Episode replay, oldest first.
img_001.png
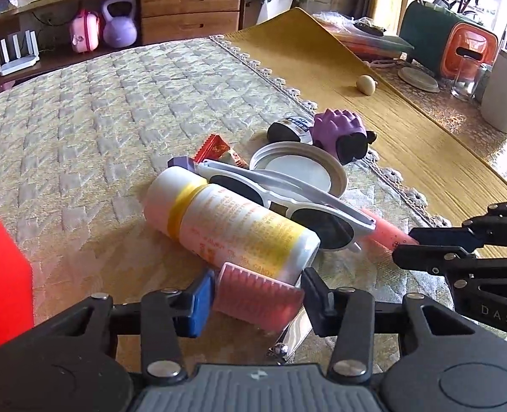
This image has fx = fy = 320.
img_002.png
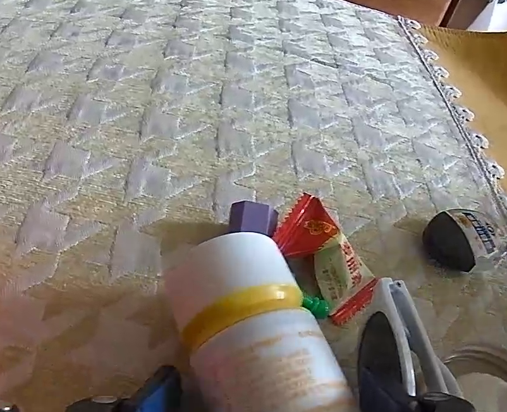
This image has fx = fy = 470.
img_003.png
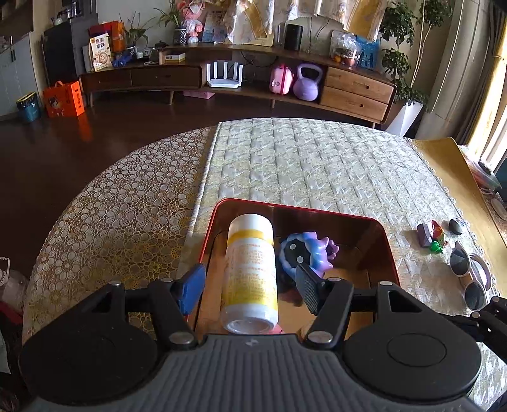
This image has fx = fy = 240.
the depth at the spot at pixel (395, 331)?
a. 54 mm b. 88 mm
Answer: a
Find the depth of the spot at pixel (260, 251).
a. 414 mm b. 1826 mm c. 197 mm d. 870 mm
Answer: c
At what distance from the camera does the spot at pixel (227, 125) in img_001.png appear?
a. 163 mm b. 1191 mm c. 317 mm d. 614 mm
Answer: c
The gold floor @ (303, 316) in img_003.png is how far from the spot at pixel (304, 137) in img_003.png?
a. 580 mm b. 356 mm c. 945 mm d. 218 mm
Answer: b
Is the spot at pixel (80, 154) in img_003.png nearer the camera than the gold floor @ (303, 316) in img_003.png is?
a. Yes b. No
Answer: b
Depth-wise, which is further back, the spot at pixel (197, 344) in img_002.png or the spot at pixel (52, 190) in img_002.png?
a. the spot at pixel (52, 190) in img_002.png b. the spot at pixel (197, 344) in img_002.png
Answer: a
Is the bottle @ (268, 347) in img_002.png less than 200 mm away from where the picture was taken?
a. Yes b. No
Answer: a
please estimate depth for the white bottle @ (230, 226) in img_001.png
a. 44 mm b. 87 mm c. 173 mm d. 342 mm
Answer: c
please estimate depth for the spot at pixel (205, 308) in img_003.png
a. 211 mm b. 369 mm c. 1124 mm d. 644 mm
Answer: a
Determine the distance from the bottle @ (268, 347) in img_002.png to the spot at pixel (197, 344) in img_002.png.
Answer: 24 mm.
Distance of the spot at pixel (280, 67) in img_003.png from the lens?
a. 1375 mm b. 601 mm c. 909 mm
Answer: a
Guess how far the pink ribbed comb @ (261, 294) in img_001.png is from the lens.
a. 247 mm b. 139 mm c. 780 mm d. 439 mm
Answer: b
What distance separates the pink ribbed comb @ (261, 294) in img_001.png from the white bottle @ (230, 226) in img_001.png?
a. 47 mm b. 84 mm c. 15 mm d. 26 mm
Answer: a
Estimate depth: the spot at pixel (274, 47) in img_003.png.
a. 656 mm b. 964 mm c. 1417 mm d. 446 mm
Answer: c
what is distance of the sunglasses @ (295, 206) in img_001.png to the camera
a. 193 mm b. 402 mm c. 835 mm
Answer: a
